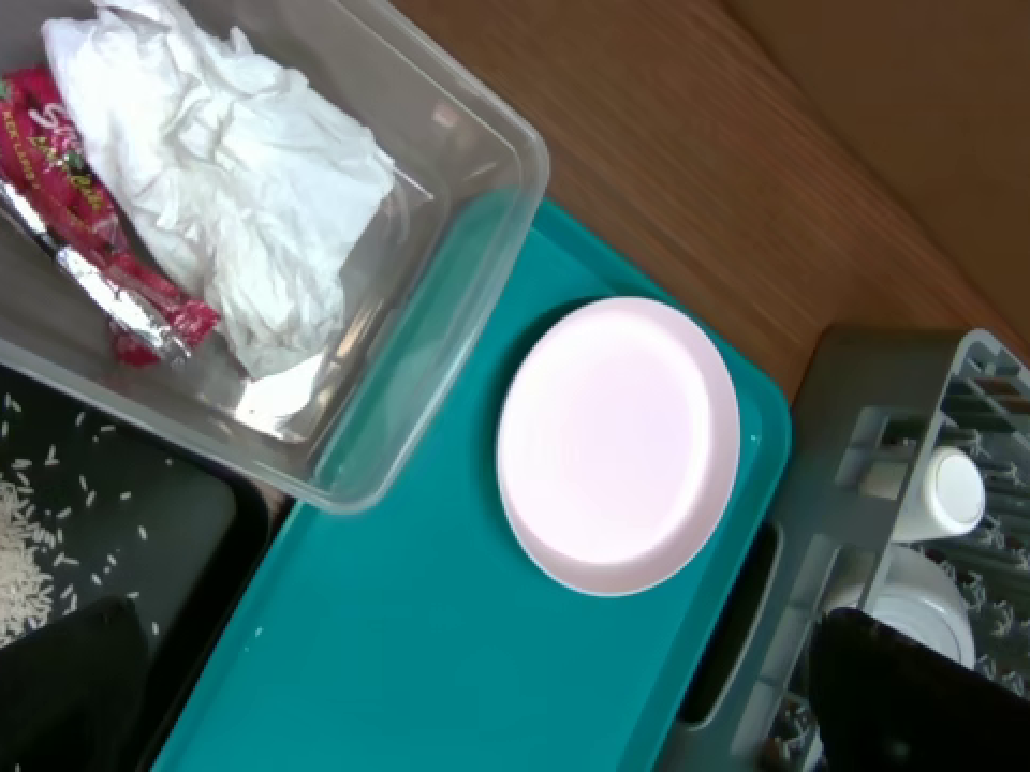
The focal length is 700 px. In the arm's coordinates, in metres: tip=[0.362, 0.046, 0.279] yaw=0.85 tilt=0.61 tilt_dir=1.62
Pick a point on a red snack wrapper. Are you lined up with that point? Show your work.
Red snack wrapper: pixel (13, 127)
Where the gripper would land, going straight down: (241, 446)
Offset right in the picture ≈ -0.082 m
Offset up in the picture ≈ 0.129 m
Picture right, in the arm's axes = (cos(yaw), sin(yaw)) = (cos(0.85), sin(0.85)) = (0.660, 0.751)
Picture up, in the arm's axes = (-sin(yaw), cos(yaw)) = (-0.751, 0.660)
Move = offset right × picture right + offset up × picture up = -0.082 × (0.660, 0.751) + 0.129 × (-0.751, 0.660) = (-0.151, 0.024) m
New position = tip + move = (0.362, 0.046) + (-0.151, 0.024) = (0.211, 0.070) m
Distance to move = √((-0.151)² + 0.024²) = 0.153 m
Lined up (within 0.02 m)? 0.153 ≥ 0.02, so no
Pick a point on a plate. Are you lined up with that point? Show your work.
Plate: pixel (619, 429)
Where the gripper would land, going straight down: (241, 446)
Offset right in the picture ≈ 0.240 m
Offset up in the picture ≈ -0.006 m (measured in the arm's xy plane; from this camera angle, the point appears above the landing spot)
Picture right, in the arm's axes = (cos(yaw), sin(yaw)) = (cos(0.85), sin(0.85)) = (0.660, 0.751)
Picture up, in the arm's axes = (-sin(yaw), cos(yaw)) = (-0.751, 0.660)
Move = offset right × picture right + offset up × picture up = 0.240 × (0.660, 0.751) + (-0.006) × (-0.751, 0.660) = (0.163, 0.176) m
New position = tip + move = (0.362, 0.046) + (0.163, 0.176) = (0.525, 0.222) m
Distance to move = √(0.163² + 0.176²) = 0.240 m
Lined up (within 0.02 m)? 0.240 ≥ 0.02, so no
